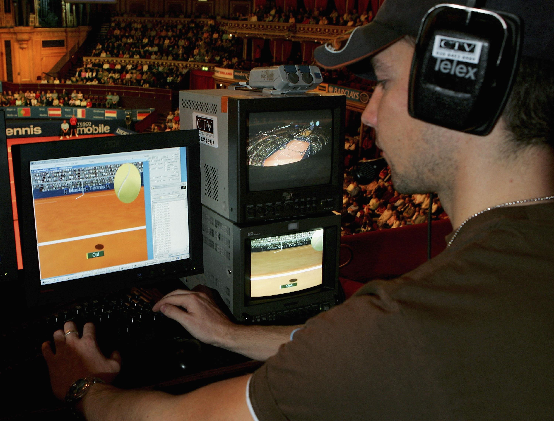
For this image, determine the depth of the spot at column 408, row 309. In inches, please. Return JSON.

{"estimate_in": 26.0}

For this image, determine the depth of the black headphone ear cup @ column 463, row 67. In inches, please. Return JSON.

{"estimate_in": 28.6}

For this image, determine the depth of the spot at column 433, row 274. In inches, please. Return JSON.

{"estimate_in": 26.8}

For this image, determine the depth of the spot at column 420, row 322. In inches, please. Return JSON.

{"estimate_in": 25.8}

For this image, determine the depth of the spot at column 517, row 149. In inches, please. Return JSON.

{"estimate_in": 28.7}

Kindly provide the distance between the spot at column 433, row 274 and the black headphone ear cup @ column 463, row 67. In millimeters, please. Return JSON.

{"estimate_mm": 200}

